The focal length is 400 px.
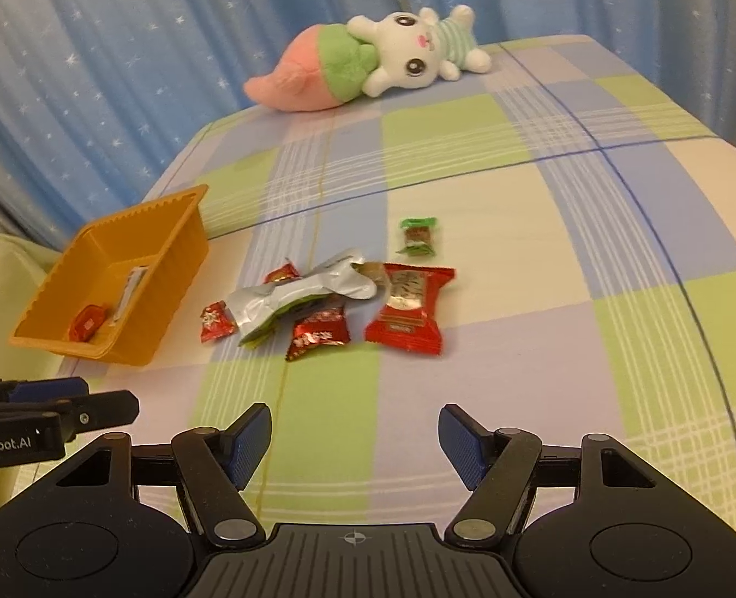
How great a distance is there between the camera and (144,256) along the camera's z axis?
0.474 m

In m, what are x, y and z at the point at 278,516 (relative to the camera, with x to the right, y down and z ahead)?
(-0.053, 0.130, 0.216)

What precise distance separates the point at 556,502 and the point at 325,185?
1.220 feet

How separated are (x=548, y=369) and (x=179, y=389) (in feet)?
0.918

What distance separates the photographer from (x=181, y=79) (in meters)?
0.734

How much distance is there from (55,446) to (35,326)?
39.8 centimetres

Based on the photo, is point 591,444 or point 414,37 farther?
point 414,37

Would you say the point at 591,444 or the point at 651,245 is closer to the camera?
the point at 591,444

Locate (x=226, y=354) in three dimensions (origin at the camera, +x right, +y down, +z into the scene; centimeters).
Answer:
(-11.6, 4.5, 31.8)

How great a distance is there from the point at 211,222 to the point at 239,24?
1.624ft

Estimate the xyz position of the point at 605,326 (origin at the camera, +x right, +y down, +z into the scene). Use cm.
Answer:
(15.1, 1.6, 22.7)

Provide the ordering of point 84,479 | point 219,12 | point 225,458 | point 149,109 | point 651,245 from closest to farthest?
point 84,479 → point 225,458 → point 651,245 → point 219,12 → point 149,109

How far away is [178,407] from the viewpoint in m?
0.297

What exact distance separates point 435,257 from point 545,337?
110 mm

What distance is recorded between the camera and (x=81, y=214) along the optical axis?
40.04 inches

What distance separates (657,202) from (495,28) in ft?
1.855

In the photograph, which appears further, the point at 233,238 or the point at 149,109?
the point at 149,109

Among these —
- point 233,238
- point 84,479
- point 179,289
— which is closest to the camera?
point 84,479

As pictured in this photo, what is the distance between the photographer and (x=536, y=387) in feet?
0.722

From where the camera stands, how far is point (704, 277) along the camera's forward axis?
0.711 feet

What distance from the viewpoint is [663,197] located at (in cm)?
27.2

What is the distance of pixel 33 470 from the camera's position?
0.301m

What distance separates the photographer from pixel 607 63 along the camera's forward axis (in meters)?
0.449
